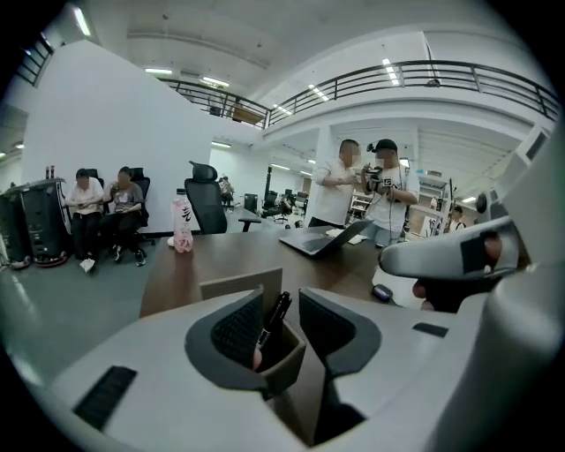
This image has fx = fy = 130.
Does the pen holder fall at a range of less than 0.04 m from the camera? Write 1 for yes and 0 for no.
0
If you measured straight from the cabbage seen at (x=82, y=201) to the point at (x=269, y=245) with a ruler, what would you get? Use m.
I can't see the cabbage here.
